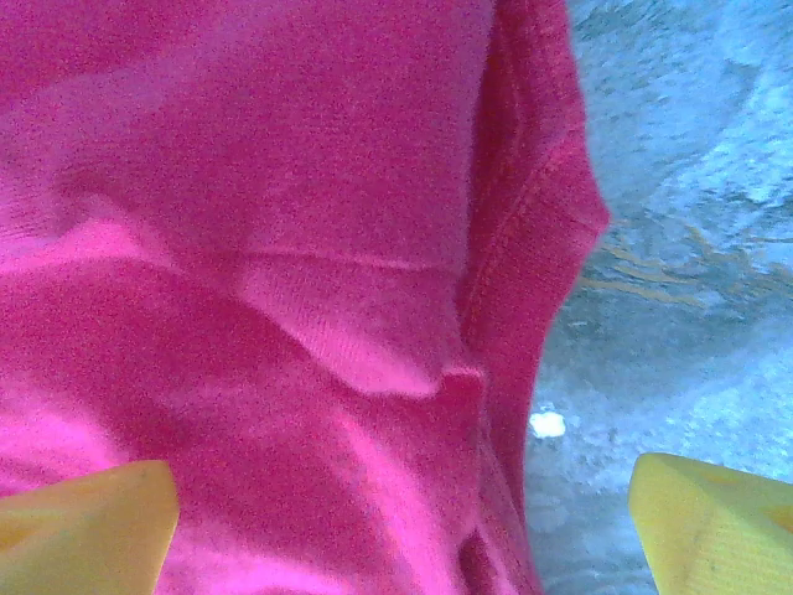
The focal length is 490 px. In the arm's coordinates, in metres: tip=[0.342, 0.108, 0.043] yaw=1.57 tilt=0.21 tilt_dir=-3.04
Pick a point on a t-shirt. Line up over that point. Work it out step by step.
T-shirt: at (310, 248)
Where the gripper would land: (403, 469)
Gap right in the image ≈ -0.015 m
Gap up in the image ≈ 0.046 m
Image right, in the arm's axes = (cos(yaw), sin(yaw)) = (cos(1.57), sin(1.57)) = (0.001, 1.000)
Image up, in the arm's axes = (-sin(yaw), cos(yaw)) = (-1.000, 0.001)
Move = gap right · image right + gap up · image up = -0.015 · (0.001, 1.000) + 0.046 · (-1.000, 0.001) = (-0.046, -0.015) m
Goal = tip + move = (0.342, 0.108) + (-0.046, -0.015) = (0.296, 0.093) m
Distance to move = √((-0.046)² + (-0.015)²) = 0.048 m
Lined up before moving (within 0.02 m)? 0.048 ≥ 0.02, so no
